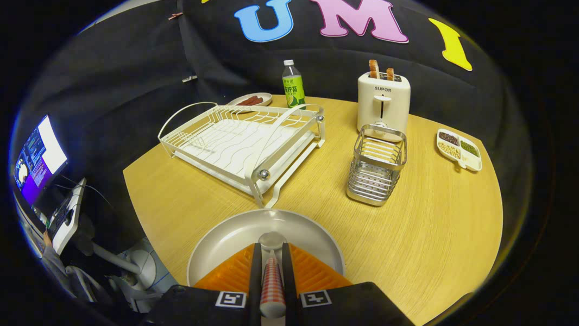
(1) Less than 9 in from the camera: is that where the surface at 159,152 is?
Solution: no
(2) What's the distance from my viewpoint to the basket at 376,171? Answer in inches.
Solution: The camera is 8.7 in from the basket at 376,171.
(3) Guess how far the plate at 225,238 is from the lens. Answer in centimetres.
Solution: About 20.8 cm from the camera.
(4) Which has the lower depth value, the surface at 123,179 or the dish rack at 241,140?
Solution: The dish rack at 241,140 is nearer the lens.
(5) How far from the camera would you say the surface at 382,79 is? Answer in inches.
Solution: 13.6 in.
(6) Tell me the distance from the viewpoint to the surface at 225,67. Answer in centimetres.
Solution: 86.8 cm from the camera.
